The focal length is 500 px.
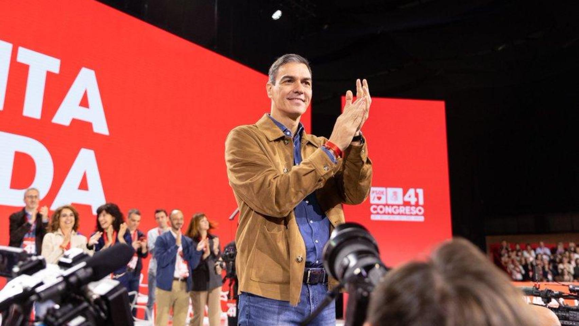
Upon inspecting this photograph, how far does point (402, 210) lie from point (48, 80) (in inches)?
224

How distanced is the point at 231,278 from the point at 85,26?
333 cm

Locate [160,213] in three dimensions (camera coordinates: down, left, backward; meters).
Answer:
(0.61, 1.56, -6.02)

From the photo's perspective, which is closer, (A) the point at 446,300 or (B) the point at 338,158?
(A) the point at 446,300

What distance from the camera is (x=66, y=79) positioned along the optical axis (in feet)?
17.5

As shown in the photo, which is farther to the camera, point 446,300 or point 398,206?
point 398,206

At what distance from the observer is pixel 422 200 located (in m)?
8.51

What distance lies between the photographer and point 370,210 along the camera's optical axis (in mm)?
8281

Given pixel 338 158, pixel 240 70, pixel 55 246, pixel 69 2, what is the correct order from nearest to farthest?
pixel 338 158
pixel 55 246
pixel 69 2
pixel 240 70

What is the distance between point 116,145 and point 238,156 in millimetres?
4631

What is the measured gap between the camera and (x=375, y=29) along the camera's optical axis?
396 inches

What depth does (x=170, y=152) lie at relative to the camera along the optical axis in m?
6.37

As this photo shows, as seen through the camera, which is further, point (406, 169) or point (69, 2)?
point (406, 169)

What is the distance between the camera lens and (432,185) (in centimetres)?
860

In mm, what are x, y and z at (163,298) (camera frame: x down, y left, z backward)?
(1496, 1391, -5512)

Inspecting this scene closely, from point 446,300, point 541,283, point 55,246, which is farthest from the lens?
point 55,246

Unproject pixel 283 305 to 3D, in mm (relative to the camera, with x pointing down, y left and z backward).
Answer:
(412, 16, -1438)

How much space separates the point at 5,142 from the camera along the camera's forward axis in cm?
474

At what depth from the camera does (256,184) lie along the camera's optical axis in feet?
4.67

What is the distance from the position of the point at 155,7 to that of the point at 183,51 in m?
0.98

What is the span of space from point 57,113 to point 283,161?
4342mm

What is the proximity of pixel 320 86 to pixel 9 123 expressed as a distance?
7.04m

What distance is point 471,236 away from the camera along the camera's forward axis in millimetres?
12352
